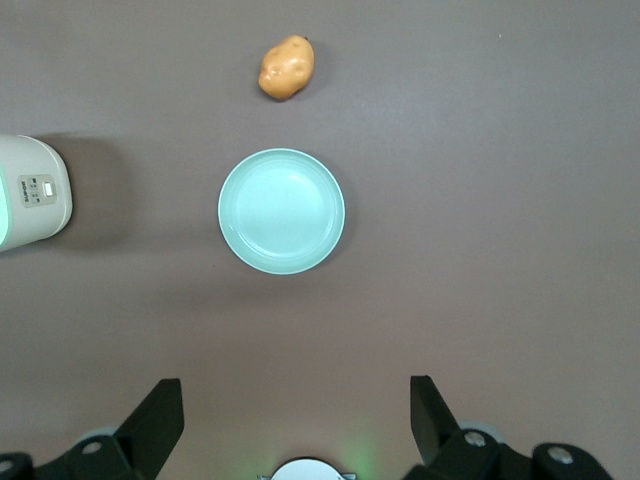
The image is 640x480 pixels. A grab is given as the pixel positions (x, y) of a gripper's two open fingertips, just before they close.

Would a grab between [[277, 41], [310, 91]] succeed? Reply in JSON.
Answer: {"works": true}

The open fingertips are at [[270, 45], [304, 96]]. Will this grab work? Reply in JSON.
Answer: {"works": true}

